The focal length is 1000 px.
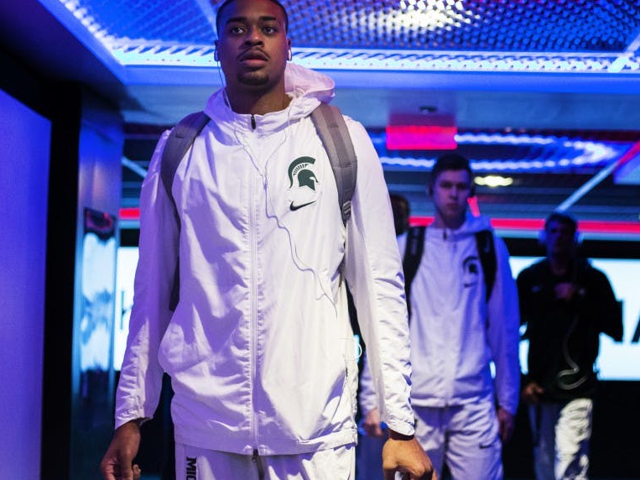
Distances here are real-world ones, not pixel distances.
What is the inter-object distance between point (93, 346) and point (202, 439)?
11.1ft

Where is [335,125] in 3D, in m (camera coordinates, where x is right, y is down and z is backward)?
(0.03, -0.25, -2.22)

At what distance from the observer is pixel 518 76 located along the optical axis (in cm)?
496

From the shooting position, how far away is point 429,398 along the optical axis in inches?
169

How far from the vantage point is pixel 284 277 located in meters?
2.07

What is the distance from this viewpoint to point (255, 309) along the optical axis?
2.05m

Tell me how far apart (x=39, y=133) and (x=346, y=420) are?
128 inches

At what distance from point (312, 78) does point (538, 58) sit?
2.82 m

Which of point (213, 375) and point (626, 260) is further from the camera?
point (626, 260)

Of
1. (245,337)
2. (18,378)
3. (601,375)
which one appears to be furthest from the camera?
(601,375)

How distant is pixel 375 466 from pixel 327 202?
2.71 metres

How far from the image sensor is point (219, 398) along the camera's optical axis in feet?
6.63

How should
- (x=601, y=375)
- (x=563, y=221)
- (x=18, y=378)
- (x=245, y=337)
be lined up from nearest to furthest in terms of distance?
1. (x=245, y=337)
2. (x=18, y=378)
3. (x=563, y=221)
4. (x=601, y=375)

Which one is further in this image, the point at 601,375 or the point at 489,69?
the point at 601,375

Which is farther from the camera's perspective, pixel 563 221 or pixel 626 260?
pixel 626 260

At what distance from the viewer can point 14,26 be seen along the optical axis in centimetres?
406

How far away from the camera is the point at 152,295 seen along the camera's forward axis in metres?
2.22

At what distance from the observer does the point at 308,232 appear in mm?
2117

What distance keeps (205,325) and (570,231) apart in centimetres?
407

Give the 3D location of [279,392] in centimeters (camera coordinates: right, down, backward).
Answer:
(-8, 31, -201)

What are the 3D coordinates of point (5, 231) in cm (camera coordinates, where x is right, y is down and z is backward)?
(-137, -4, -438)

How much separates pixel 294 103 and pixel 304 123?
5 centimetres

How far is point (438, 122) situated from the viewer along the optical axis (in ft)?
19.7
